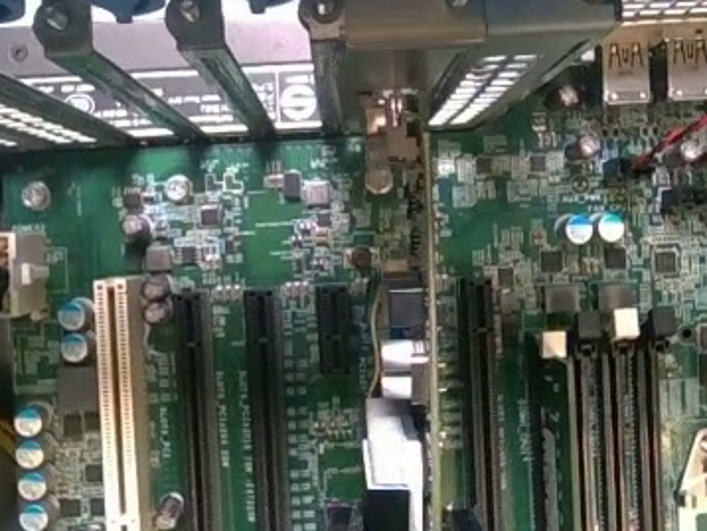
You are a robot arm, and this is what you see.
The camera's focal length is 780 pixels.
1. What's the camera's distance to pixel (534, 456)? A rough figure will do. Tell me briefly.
Its depth is about 23 centimeters.
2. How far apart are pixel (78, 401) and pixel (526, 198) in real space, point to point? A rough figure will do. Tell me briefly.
It comes to 14 centimeters.
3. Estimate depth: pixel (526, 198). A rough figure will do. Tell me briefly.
It's 23 centimeters away.
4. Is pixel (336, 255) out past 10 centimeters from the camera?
Yes
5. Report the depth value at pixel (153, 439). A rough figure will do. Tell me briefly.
It's about 23 centimeters away.
